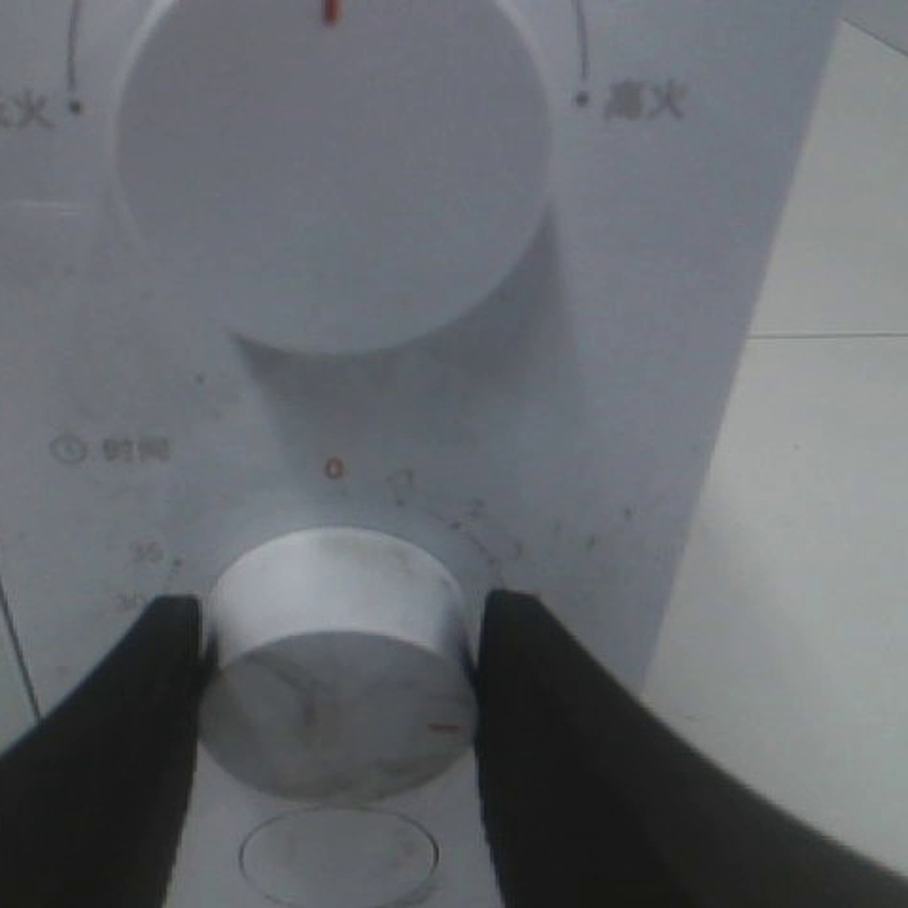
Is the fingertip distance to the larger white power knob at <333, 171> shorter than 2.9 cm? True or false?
False.

